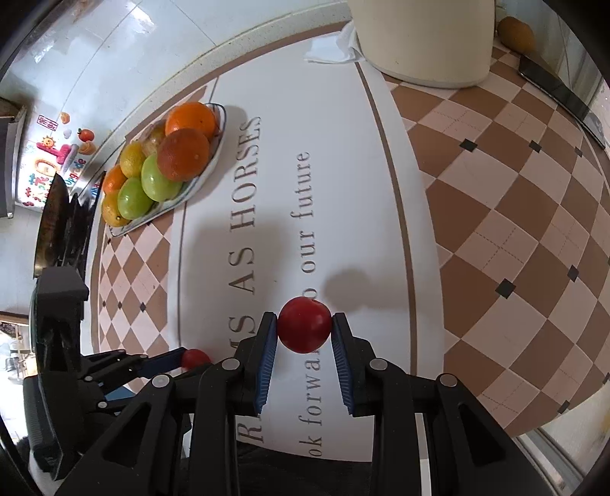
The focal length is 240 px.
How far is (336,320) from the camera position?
10.7cm

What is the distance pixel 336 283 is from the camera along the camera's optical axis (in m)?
0.168

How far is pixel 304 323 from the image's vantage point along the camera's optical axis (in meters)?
0.108

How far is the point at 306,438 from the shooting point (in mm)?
151

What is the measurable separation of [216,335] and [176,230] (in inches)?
5.21

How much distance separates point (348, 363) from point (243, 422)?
16.4 cm

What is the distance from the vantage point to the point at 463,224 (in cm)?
14.0

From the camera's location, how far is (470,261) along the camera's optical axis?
134mm

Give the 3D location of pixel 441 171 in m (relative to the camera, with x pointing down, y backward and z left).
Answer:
(-0.068, -0.151, -0.107)

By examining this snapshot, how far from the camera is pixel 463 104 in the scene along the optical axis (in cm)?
14.8

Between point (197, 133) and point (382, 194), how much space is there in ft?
0.561

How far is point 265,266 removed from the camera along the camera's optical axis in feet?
0.628

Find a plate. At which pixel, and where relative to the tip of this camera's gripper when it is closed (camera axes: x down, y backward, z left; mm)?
(214, 162), offset (-134, -83, 91)

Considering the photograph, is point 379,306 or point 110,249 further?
point 110,249

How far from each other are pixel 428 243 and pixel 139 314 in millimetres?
334

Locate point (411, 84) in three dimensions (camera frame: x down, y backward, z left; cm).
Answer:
(-17.7, -17.0, -10.9)

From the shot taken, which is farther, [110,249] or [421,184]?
[110,249]

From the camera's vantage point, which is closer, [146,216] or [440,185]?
[440,185]
